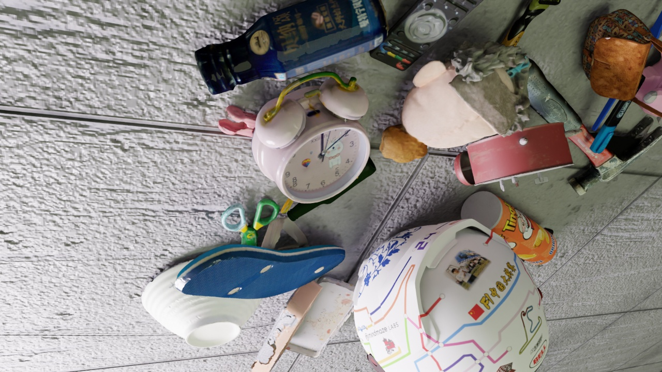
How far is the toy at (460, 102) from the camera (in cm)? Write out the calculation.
Opposite edges: (394, 160), (526, 55)
Actual size across the line of sight ≈ 17.6 cm
Size in the image = √((526 − 394)² + (160 − 55)²) = 169 px
Focal length ≈ 470 px
Distance = focal length × actual size / size in the image = 470 × 17.6 / 169 = 48.9 cm
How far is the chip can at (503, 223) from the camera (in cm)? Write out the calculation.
Opposite edges: (466, 199), (555, 255)
Actual size across the line of sight ≈ 16.5 cm
Size in the image = √((555 − 466)² + (255 − 199)²) = 105 px
Distance = focal length × actual size / size in the image = 470 × 16.5 / 105 = 73.9 cm
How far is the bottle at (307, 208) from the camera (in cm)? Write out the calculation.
Opposite edges: (289, 218), (375, 164)
Actual size across the line of sight ≈ 12.2 cm
Size in the image = √((375 − 289)² + (218 − 164)²) = 102 px
Distance = focal length × actual size / size in the image = 470 × 12.2 / 102 = 56.2 cm
